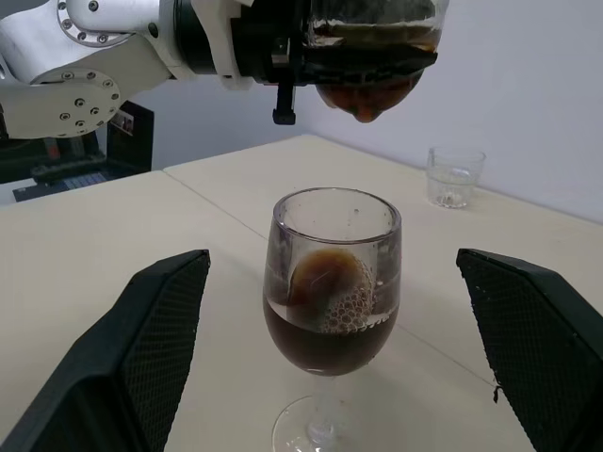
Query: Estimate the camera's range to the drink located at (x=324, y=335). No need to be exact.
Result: Around 7 inches.
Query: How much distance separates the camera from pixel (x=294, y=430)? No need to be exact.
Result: Around 10 inches.
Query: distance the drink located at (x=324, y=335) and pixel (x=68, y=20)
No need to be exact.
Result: Around 9 inches.
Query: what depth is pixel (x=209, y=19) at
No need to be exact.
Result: Around 7 inches.
